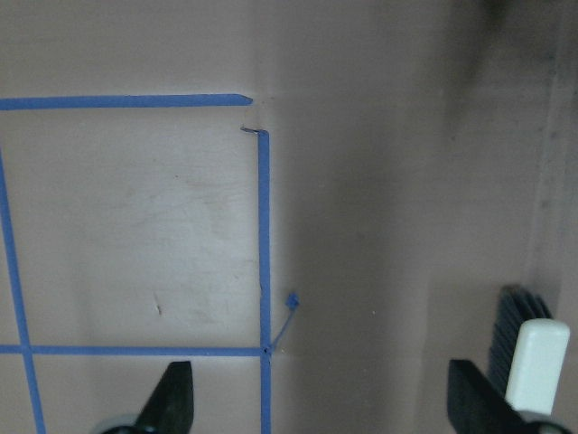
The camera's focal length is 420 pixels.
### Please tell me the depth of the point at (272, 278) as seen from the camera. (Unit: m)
0.391m.

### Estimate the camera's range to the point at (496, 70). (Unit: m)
0.341m.

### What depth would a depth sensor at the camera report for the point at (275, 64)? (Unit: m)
0.347m.

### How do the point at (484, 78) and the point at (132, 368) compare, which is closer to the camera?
The point at (484, 78).

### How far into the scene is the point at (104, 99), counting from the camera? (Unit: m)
0.359m.

